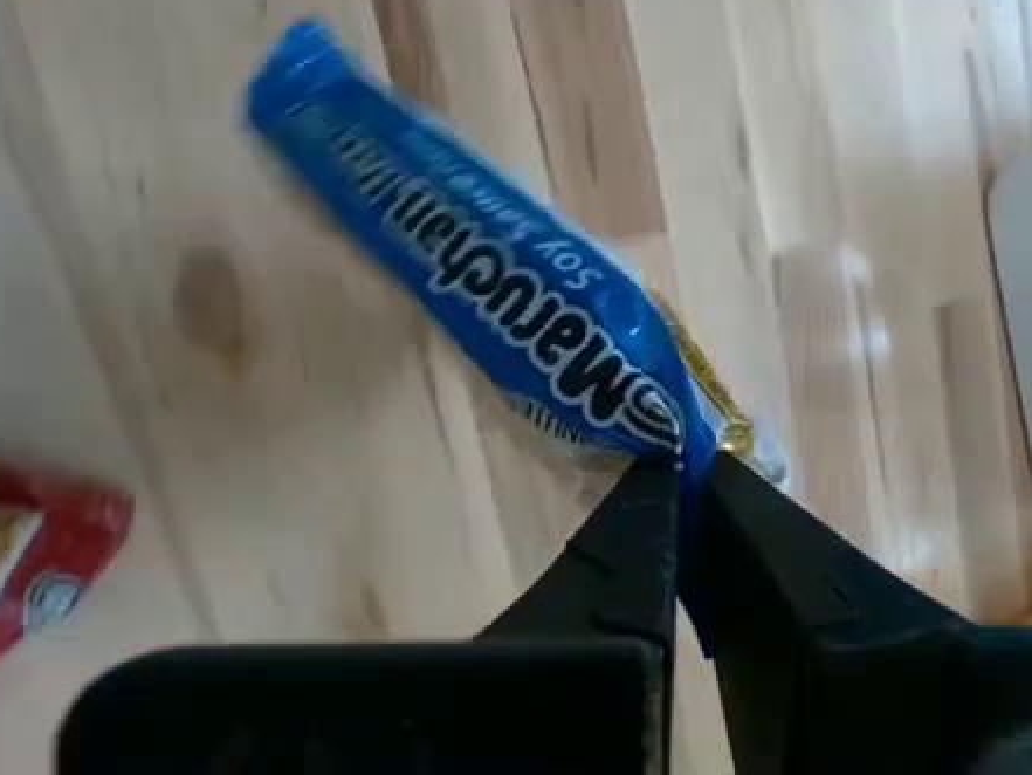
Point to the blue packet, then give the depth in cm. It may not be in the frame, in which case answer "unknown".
(x=469, y=275), 11 cm
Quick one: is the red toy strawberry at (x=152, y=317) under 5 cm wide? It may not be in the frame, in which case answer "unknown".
unknown
